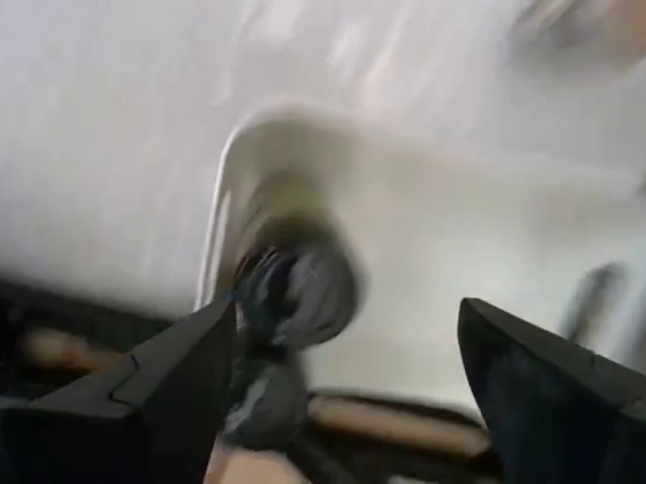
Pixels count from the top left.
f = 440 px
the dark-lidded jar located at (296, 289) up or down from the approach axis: Down
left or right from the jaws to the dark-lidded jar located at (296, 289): Left
